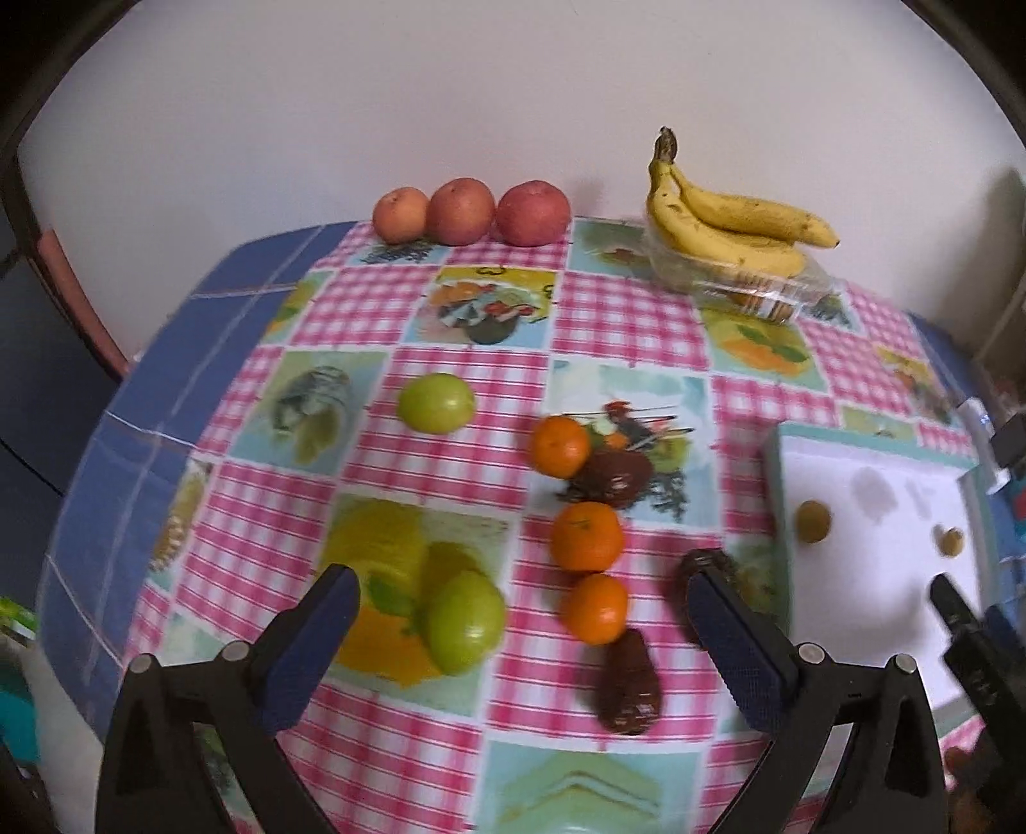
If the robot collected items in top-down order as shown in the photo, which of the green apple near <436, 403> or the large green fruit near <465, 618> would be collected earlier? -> the green apple
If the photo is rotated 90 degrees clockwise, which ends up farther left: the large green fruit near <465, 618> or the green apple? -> the large green fruit
